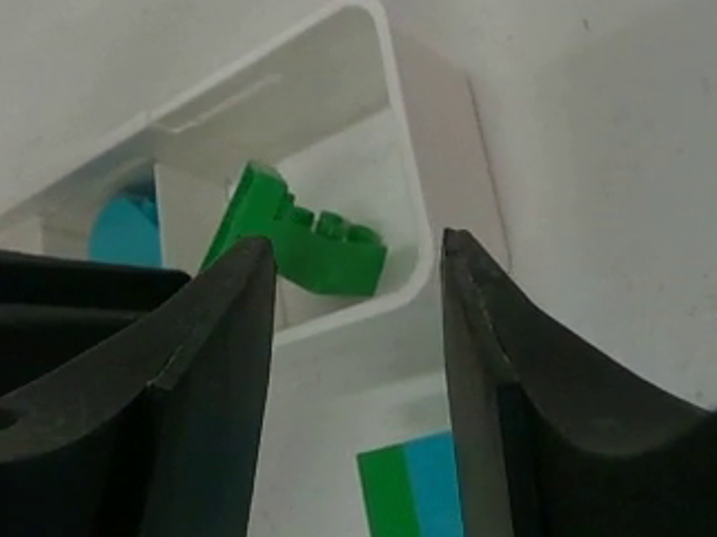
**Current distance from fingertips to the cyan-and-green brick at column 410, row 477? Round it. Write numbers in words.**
Fourteen centimetres

